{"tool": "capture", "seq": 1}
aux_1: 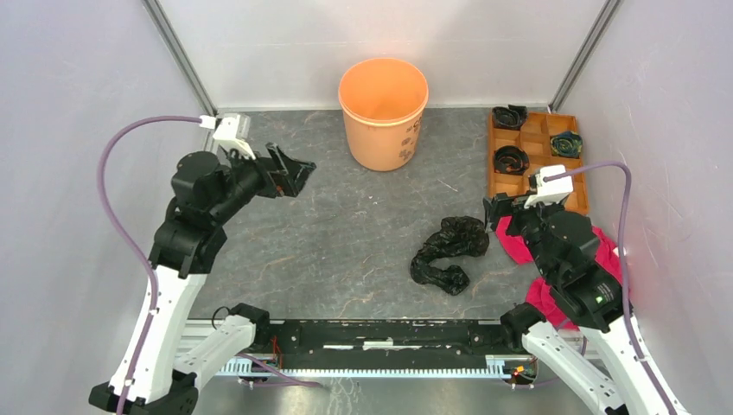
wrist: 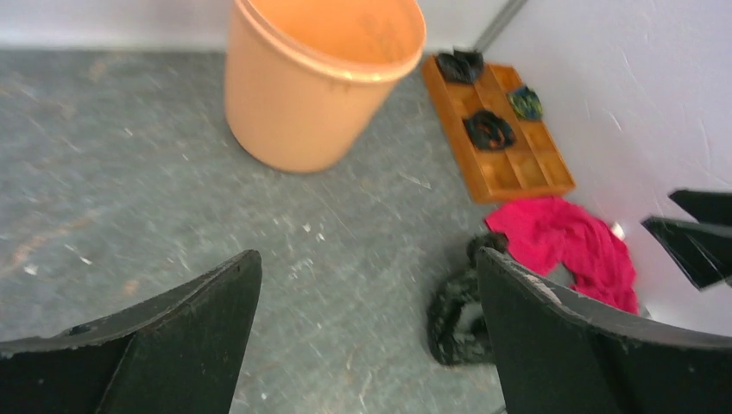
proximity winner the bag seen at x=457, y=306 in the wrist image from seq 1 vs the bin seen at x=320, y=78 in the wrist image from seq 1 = The bin.
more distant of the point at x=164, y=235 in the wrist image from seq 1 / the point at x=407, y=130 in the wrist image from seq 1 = The point at x=407, y=130 in the wrist image from seq 1.
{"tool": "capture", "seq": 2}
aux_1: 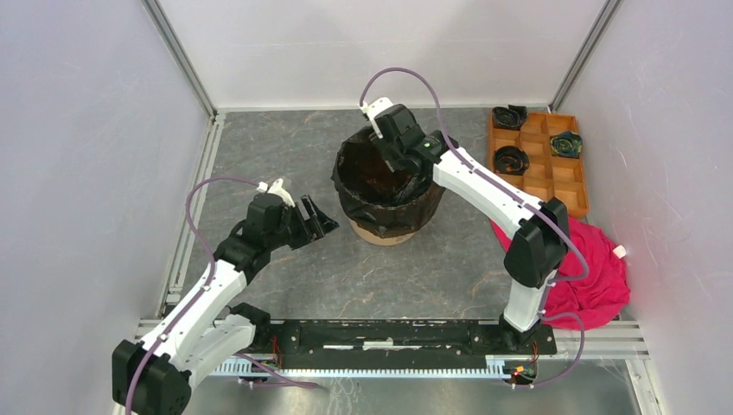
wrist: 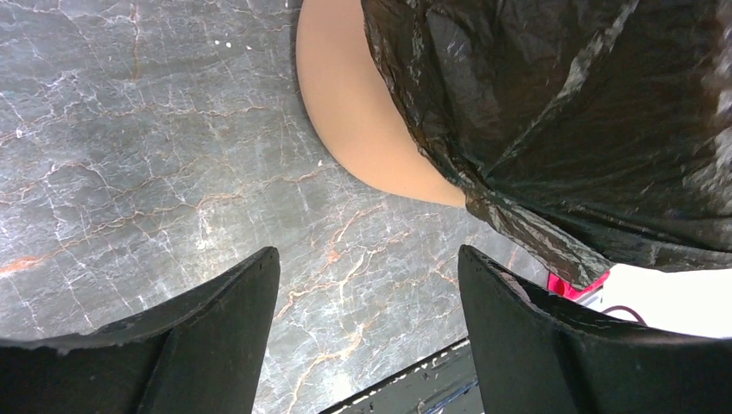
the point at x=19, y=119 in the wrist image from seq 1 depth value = 460 millimeters.
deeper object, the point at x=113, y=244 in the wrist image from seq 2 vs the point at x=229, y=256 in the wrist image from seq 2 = The point at x=229, y=256 in the wrist image from seq 2.
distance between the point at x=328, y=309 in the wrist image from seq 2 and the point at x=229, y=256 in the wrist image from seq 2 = 99 millimeters.
